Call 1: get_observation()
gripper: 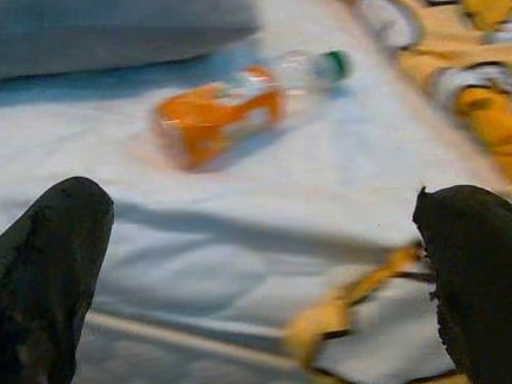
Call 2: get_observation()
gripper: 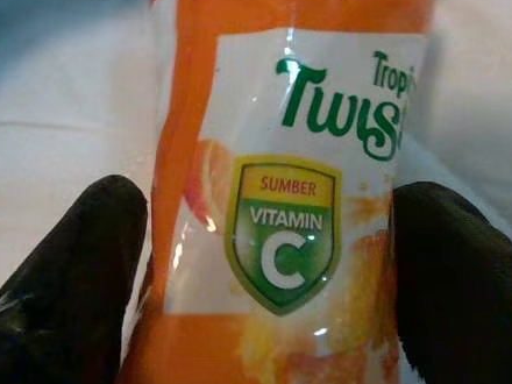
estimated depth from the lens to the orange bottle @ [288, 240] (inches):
2.9
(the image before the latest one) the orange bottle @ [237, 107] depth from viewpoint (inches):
14.6
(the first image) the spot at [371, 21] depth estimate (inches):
20.4
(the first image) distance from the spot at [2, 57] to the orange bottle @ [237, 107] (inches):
8.7
